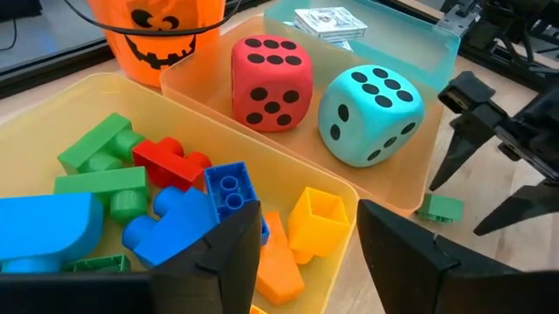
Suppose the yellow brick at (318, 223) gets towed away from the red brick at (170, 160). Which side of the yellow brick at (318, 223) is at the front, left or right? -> Right.
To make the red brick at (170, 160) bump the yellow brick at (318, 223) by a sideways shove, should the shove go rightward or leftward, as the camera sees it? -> Rightward.
